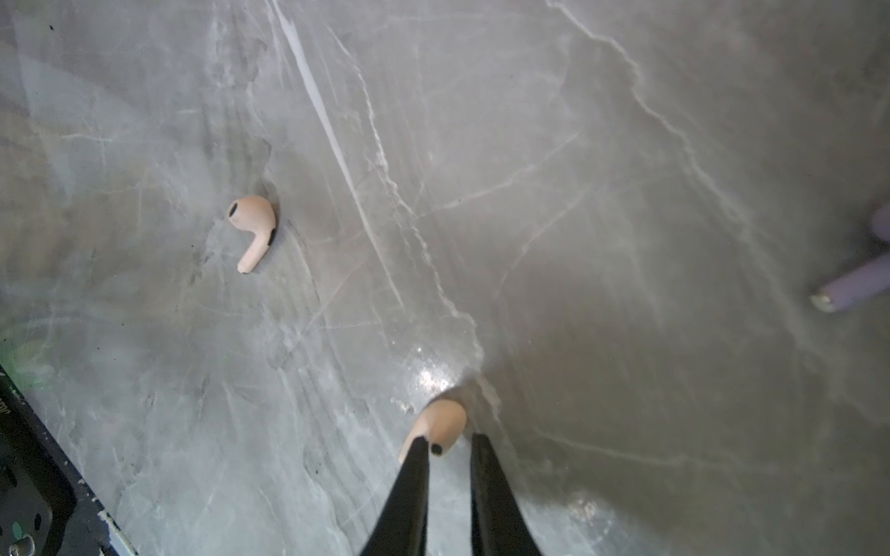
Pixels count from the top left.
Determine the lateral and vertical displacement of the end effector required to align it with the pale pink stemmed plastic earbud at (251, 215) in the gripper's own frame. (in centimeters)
Left: 7.8 centimetres, then up: 5.2 centimetres
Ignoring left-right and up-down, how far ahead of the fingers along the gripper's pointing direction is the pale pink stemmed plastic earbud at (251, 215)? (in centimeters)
6.0 centimetres
